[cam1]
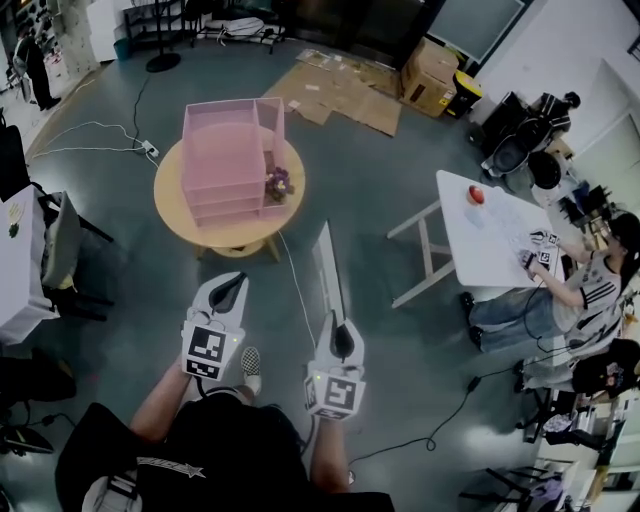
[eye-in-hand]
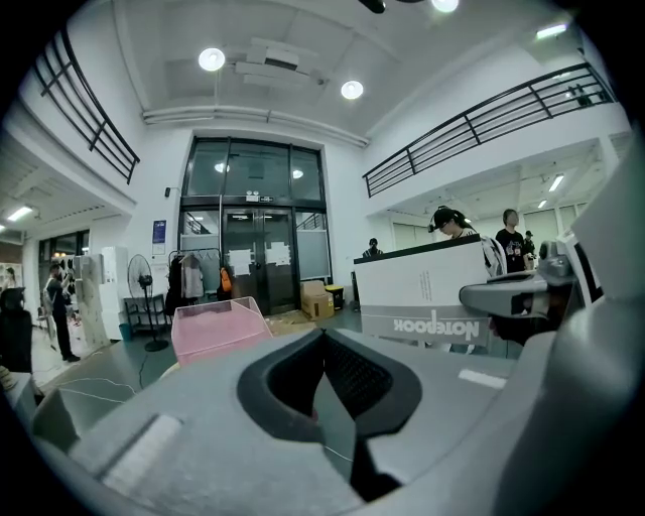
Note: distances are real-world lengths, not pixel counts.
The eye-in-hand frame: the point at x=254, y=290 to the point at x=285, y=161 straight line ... 3.4 meters
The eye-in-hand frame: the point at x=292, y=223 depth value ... 3.6 meters
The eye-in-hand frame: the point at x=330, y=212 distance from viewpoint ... 3.8 meters
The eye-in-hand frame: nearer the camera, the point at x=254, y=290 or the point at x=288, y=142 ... The point at x=254, y=290
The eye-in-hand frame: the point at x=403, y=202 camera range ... 3.4 meters
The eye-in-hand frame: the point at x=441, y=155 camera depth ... 2.3 meters
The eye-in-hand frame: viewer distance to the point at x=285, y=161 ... 3.7 meters
